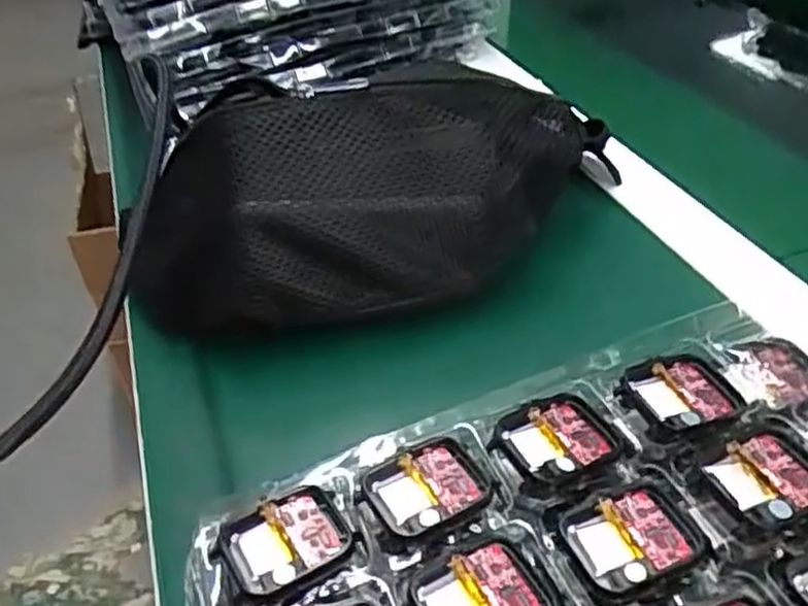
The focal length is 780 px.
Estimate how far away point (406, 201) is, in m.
0.361
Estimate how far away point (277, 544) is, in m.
0.279
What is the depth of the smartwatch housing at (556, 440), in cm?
30.7
